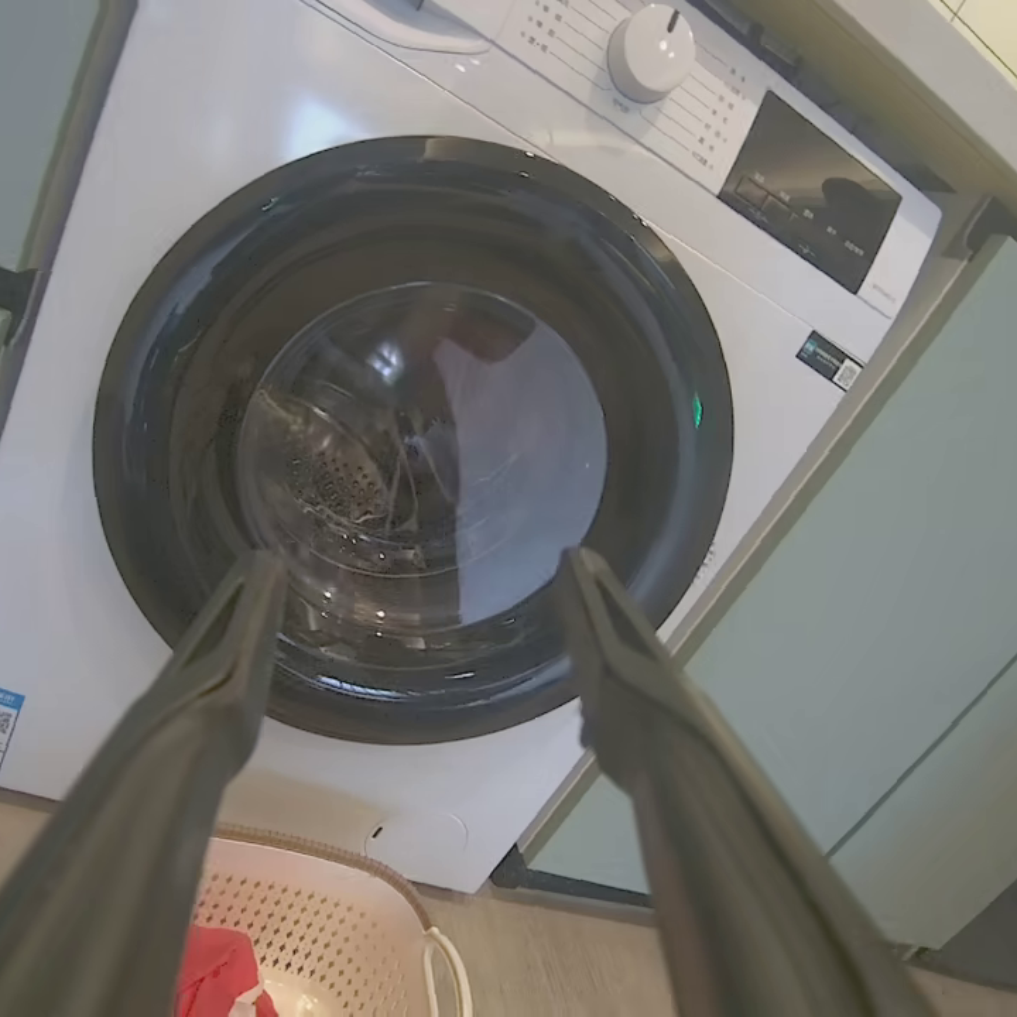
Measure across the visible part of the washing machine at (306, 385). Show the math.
Actual span ≈ 58.6 cm
Endpoints: (40, 307), (754, 518)
Span in pixels = sqrt((754 - 40)^2 + (518 - 307)^2) = 745 px
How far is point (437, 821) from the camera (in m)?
0.737
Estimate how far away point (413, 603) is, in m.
0.631
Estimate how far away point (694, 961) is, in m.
0.061
